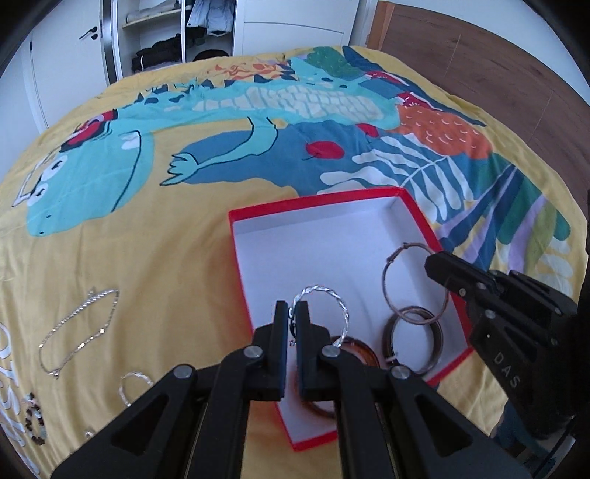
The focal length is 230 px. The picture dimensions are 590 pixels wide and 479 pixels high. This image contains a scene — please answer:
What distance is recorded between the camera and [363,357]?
177mm

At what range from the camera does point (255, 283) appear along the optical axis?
20.6 centimetres

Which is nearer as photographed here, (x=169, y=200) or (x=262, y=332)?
(x=262, y=332)

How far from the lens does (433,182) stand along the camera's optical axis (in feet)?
1.071

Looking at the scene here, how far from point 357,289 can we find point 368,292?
1.3 centimetres

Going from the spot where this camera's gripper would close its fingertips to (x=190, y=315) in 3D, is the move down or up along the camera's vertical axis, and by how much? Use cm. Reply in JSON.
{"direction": "down", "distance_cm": 2.5}

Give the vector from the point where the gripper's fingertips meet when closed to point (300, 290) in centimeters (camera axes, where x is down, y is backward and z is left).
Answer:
(0.4, -7.7, -0.8)

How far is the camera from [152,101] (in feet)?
1.303

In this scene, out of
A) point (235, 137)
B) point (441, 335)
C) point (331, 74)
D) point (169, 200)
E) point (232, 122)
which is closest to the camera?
point (441, 335)

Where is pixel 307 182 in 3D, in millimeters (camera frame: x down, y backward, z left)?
(-85, -284, -20)

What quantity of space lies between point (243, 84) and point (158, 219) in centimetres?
48.5

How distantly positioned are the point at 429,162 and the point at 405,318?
0.327 meters

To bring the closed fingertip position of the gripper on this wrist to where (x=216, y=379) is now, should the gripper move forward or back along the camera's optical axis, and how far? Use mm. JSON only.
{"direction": "back", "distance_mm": 73}

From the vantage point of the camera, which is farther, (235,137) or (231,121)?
(231,121)

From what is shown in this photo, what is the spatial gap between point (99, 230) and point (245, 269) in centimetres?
20.4

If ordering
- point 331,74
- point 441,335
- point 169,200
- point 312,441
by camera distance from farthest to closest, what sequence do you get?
1. point 331,74
2. point 169,200
3. point 441,335
4. point 312,441

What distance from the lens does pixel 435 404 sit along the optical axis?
1.74 inches

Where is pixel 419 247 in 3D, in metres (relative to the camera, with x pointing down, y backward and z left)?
(-0.002, -0.232, -0.146)

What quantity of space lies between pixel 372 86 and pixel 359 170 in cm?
46.0

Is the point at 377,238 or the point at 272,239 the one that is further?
the point at 377,238

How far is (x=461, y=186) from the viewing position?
0.329 meters

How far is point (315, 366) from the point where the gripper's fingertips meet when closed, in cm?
6.0

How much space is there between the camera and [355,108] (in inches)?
17.97

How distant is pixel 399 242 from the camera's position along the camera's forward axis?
0.248 metres

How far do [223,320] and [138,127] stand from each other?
1.426 ft

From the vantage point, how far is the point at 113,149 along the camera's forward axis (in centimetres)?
29.9

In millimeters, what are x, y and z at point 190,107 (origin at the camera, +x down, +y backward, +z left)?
(-306, -388, 221)
